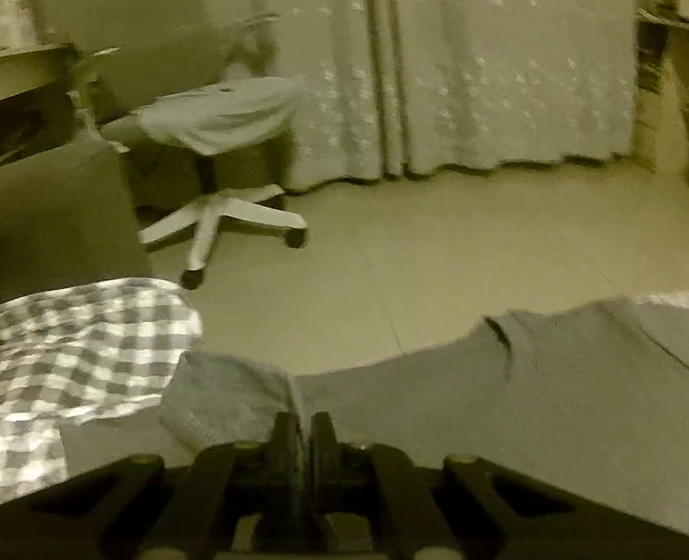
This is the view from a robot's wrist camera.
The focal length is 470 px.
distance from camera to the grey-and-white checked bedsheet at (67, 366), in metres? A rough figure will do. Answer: 0.34m
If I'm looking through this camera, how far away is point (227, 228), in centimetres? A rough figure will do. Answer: 147cm
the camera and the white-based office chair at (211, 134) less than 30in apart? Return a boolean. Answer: false
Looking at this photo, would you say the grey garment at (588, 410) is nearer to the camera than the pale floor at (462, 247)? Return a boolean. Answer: true
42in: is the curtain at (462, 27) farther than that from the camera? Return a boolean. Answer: true
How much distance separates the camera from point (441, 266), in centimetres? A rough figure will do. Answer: 125cm
